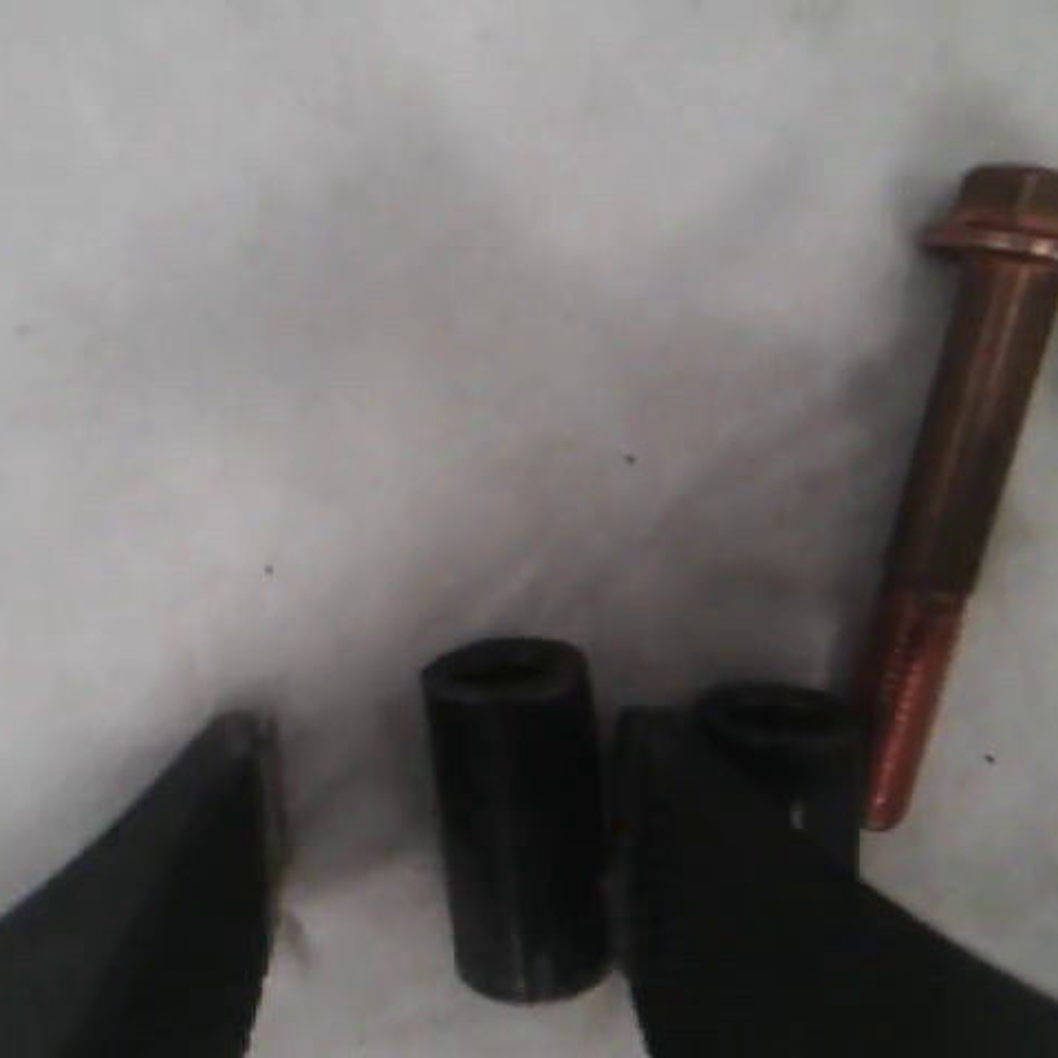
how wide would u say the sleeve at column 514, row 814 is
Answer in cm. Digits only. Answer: 1.7
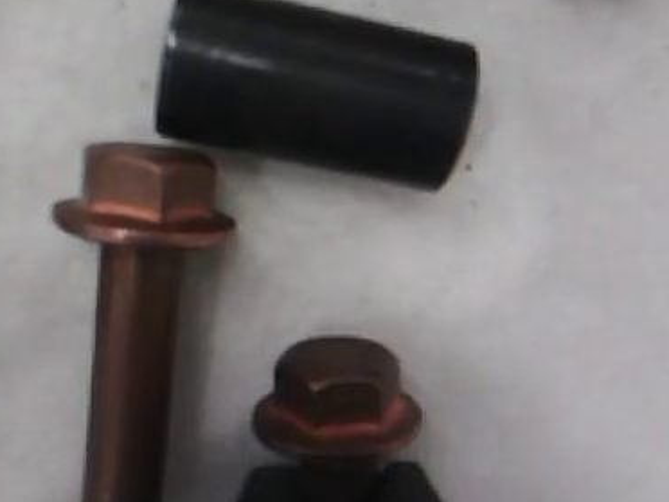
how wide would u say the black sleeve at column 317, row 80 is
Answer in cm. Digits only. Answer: 1.6
